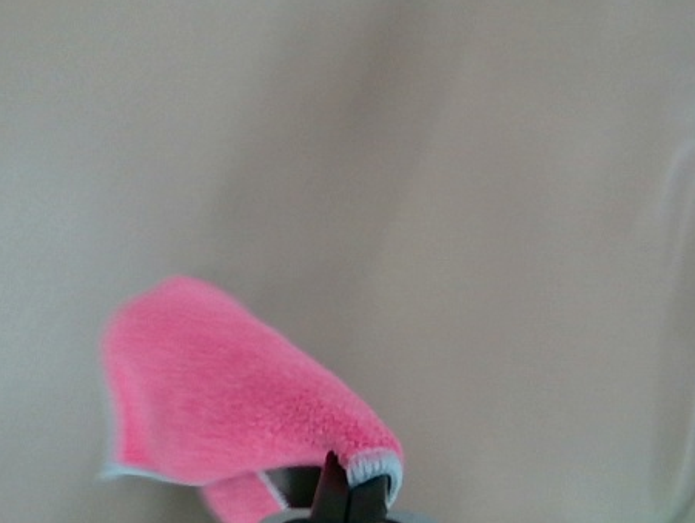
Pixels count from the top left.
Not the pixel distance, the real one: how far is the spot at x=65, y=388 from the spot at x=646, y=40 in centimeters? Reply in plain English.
As the crow flies, the spot at x=65, y=388 to the spot at x=646, y=40 is 73.7 cm.
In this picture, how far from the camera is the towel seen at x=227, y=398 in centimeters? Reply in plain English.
The towel seen at x=227, y=398 is at a depth of 19.8 cm.
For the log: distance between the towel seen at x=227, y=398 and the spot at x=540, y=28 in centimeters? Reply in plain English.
From the towel seen at x=227, y=398 to the spot at x=540, y=28 it is 60.1 cm.
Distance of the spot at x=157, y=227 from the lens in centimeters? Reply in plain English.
The distance between the camera and the spot at x=157, y=227 comes out to 45.8 cm.
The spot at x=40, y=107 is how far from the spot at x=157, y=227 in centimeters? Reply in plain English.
The distance of the spot at x=157, y=227 from the spot at x=40, y=107 is about 11.6 cm.
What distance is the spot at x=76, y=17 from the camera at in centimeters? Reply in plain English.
The spot at x=76, y=17 appears at a camera distance of 46.0 cm.
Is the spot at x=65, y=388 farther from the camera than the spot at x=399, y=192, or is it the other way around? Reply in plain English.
Between the spot at x=65, y=388 and the spot at x=399, y=192, the more distant from the lens is the spot at x=399, y=192.
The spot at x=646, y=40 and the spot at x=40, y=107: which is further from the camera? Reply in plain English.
Of the spot at x=646, y=40 and the spot at x=40, y=107, the one farther from the camera is the spot at x=646, y=40.
